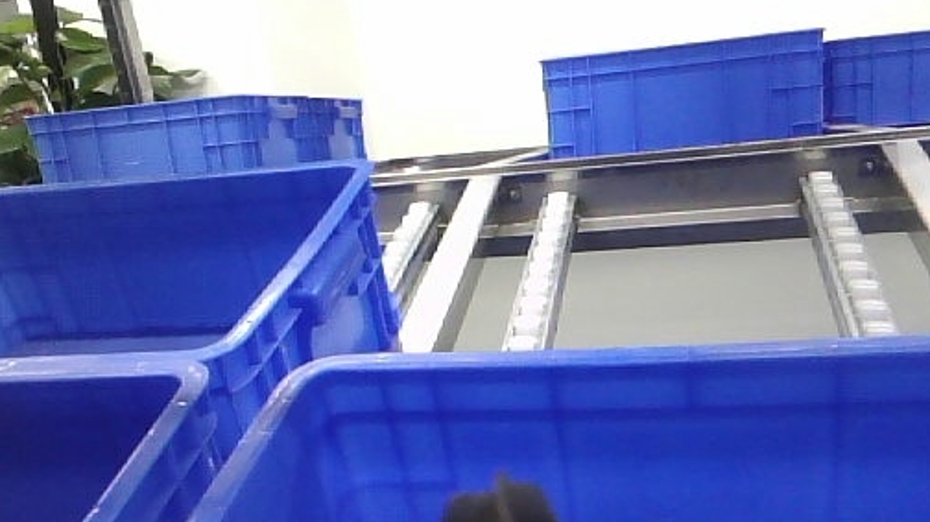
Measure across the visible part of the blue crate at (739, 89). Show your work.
True size: about 42.2 cm
Edge pixels: (548, 111), (821, 81)
Size in the image = sqrt((821 - 548)^2 + (111 - 81)^2) = 275 px
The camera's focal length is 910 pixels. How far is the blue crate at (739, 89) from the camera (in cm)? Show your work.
Depth = focal length * true size / size in the image = 910 * 42.2 / 275 = 139.6 cm
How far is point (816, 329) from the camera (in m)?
0.864
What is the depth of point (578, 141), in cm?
149.8
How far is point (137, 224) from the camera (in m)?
0.855
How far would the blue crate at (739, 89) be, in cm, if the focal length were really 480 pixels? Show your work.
Depth = focal length * true size / size in the image = 480 * 42.2 / 275 = 73.7 cm
